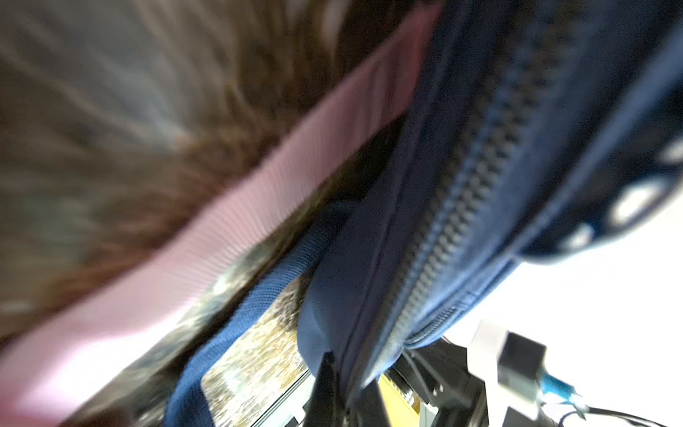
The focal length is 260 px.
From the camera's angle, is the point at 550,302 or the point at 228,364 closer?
the point at 228,364

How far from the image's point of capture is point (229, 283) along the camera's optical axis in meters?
0.077

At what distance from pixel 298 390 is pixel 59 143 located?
449 mm

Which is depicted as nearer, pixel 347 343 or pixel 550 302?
pixel 347 343

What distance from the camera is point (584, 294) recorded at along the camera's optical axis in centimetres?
52.0

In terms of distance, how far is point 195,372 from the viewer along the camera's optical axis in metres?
0.092

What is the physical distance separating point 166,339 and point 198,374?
0.031 m

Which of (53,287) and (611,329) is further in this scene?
(611,329)

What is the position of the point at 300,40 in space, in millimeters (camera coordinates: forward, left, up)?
(45, 7, 28)

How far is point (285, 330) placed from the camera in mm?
149

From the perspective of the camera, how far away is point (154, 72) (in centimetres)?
3.4

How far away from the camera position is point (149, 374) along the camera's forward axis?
7.7 centimetres

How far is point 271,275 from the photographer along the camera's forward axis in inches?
3.57

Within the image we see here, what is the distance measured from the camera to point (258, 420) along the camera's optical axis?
314 mm

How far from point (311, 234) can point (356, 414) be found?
0.051 metres

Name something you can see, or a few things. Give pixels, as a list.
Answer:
- zip (469,186)

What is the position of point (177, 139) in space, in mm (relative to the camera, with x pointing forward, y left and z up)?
(41, 26, 11)

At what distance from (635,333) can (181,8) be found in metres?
0.775
